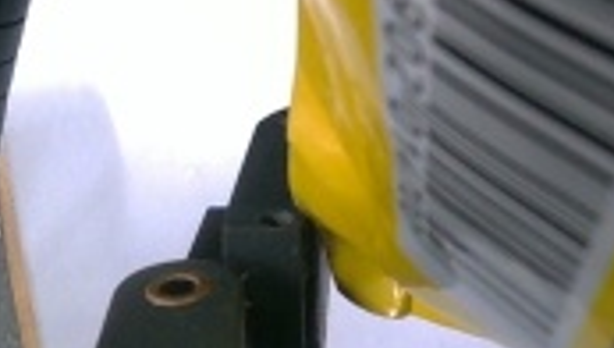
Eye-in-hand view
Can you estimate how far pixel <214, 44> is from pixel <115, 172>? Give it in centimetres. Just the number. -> 6.4
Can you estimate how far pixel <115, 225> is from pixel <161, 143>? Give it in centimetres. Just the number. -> 3.4
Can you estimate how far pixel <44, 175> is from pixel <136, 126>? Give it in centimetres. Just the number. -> 3.6
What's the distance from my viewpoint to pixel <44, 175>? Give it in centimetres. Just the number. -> 28.1
